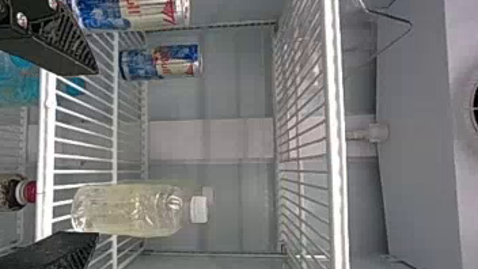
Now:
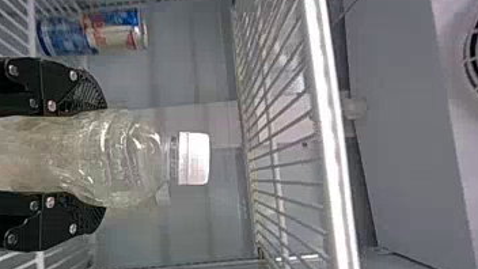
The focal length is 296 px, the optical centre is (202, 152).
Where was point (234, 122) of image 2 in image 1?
[268, 136]
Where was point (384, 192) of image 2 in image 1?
[398, 208]
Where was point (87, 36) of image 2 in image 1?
[157, 66]
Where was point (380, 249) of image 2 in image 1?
[390, 257]
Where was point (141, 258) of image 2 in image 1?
[182, 244]
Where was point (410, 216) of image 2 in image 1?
[417, 232]
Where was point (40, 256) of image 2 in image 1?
[114, 236]
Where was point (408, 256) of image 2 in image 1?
[412, 265]
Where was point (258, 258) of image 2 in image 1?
[281, 254]
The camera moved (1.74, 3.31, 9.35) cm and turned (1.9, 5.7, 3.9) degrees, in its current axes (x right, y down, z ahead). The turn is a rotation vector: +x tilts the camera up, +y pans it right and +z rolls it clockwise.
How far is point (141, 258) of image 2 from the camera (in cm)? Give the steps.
Same point in image 1: (182, 244)
Lens distortion: small
Without the rotation = (182, 244) rotated by (-1.9, -5.7, -3.9) degrees = (159, 258)
Disparity in x = 159 - 141 = 18 px
Pixels from centre = 159 - 202 = -43 px
Depth = (focal length * move right - pixels from centre * move ahead) / disparity = (296 * 1.74 - (-43) * 9.35) / 18 = (515.04 - (-402.05)) / 18 = 917.09 / 18 = 50.9 cm
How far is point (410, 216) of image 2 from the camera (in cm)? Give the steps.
Same point in image 1: (417, 232)
Lens distortion: small
Without the rotation = (417, 232) rotated by (-1.9, -5.7, -3.9) degrees = (381, 224)
Disparity in x = 381 - 410 = -29 px
Pixels from centre = 381 - 202 = 179 px
Depth = (focal length * move right - pixels from centre * move ahead) / disparity = (296 * 1.74 - 179 * 9.35) / (-29) = (515.04 - 1673.65) / (-29) = -1158.61 / (-29) = 40.0 cm
